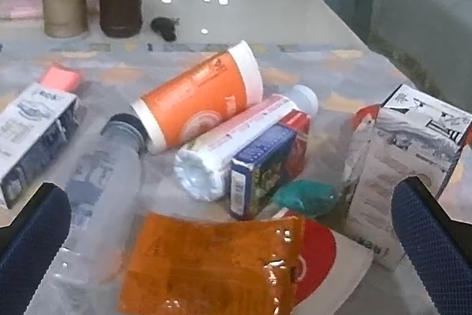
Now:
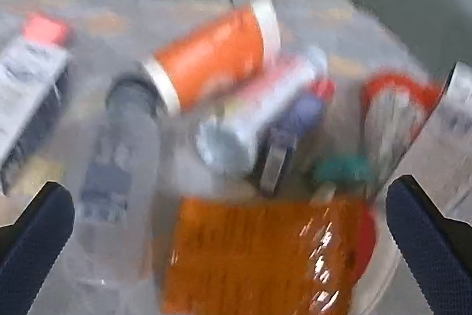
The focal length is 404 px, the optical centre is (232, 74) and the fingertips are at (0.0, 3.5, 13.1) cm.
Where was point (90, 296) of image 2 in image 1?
[61, 291]
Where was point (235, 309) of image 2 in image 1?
[181, 314]
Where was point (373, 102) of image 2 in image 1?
[355, 132]
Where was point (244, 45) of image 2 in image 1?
[224, 84]
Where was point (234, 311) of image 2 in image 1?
out of view
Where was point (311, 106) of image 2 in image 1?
[279, 136]
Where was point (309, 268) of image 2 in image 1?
[253, 282]
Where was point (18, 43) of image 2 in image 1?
[33, 88]
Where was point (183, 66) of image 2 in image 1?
[167, 105]
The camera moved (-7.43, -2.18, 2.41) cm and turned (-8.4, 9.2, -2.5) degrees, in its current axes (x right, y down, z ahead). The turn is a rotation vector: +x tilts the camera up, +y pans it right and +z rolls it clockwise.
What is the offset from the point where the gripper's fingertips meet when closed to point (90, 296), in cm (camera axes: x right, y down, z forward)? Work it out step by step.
In image 1: (61, 291)
Lens distortion: too large to triangulate
Depth by eye ~ 20.0 cm
Right of the camera ~ -8.3 cm
Down from the camera ~ 13.0 cm
From the fingertips = (right, down, depth) - fingertips = (-8.3, 13.0, 20.0) - (0.0, 3.5, 13.1) = (-8.3, 9.5, 6.9) cm
Would the fingertips close on that exact spot? no
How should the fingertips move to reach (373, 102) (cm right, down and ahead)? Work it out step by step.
In image 1: (355, 132)
Lens distortion: small
Corrected for the turn = (355, 132) rotated by (8.4, -9.2, 2.5) degrees = (285, 75)
Shift in x = 285 - 373 = -88 px
Pixels from centre = 285 - 232 = 53 px
Depth = (focal length * move right - pixels from centre * move ahead) / shift = (404 * (-7.43) - 53 * 2.41) / (-88) = (-3001.72 - 127.73) / (-88) = -3129.45 / (-88) = 35.6 cm
Right of the camera ~ 13.0 cm
Down from the camera ~ 2.6 cm
From the fingertips = (right, down, depth) - fingertips = (13.0, 2.6, 35.6) - (0.0, 3.5, 13.1) = (13.0, -0.9, 22.5) cm
Would the fingertips close on that exact spot? no
